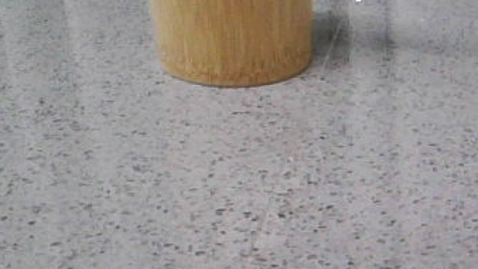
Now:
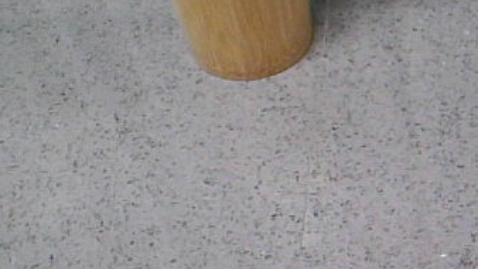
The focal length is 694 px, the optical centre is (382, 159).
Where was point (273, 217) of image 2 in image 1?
[219, 211]
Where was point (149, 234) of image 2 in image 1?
[33, 212]
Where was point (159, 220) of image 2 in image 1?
[53, 199]
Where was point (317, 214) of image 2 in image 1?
[284, 215]
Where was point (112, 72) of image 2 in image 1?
[54, 66]
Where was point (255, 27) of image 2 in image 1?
[242, 8]
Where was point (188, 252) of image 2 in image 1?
[82, 237]
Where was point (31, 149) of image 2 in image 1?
out of view
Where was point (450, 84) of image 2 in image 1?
[475, 115]
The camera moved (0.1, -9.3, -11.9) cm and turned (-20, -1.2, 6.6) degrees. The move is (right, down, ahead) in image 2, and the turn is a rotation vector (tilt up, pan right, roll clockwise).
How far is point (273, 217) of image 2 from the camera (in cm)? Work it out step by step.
Match in image 1: (219, 211)
Lens distortion: small
With the camera's turn undone = (219, 211) rotated by (20, 1.2, -6.6) degrees = (222, -17)
Shift in y = -17 - 217 = -234 px
Pixels from centre = -17 - 159 = -176 px
Depth = (focal length * move down - pixels from centre * move ahead) / shift = (694 * (-9.3) - (-176) * (-11.9)) / (-234) = (-6454.2 - 2094.4) / (-234) = -8548.6 / (-234) = 36.5 cm
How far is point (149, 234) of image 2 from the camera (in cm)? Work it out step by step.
Match in image 1: (33, 212)
Lens distortion: small
With the camera's turn undone = (33, 212) rotated by (20, 1.2, -6.6) degrees = (37, 7)
Shift in y = 7 - 234 = -227 px
Pixels from centre = 7 - 159 = -152 px
Depth = (focal length * move down - pixels from centre * move ahead) / shift = (694 * (-9.3) - (-152) * (-11.9)) / (-227) = (-6454.2 - 1808.8) / (-227) = -8263 / (-227) = 36.4 cm
